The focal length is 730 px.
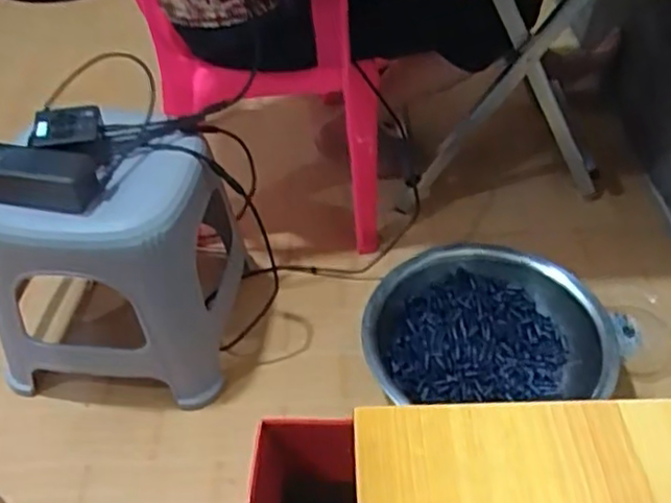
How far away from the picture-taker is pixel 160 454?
97.3cm

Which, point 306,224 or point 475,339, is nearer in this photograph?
point 475,339

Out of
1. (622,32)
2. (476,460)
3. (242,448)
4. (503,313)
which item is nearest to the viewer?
(476,460)

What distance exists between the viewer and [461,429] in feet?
1.379

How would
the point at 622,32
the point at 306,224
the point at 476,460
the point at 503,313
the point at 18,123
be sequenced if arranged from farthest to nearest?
the point at 18,123, the point at 622,32, the point at 306,224, the point at 503,313, the point at 476,460

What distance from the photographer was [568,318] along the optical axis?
3.565ft

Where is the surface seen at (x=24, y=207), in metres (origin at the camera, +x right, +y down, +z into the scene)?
(-0.363, -0.052, 0.864)

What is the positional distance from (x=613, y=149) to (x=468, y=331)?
54.4 cm

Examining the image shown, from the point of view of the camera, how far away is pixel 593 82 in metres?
1.521

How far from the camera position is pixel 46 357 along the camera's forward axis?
0.988 meters

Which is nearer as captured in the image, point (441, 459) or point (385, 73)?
point (441, 459)

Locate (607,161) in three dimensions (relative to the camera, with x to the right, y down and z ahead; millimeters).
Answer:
(530, -175, 1408)

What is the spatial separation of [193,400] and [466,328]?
1.385ft

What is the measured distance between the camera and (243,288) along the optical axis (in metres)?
1.173

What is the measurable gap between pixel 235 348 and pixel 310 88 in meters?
0.395

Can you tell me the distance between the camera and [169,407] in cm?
103.6

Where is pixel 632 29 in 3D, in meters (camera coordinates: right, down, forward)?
(0.587, -0.437, 1.428)

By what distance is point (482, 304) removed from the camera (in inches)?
43.70

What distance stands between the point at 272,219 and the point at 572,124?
2.213ft

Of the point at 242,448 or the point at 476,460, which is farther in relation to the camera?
the point at 242,448

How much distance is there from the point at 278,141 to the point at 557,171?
598 mm

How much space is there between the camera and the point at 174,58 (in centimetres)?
110.1

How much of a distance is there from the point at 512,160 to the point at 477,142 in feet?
0.248
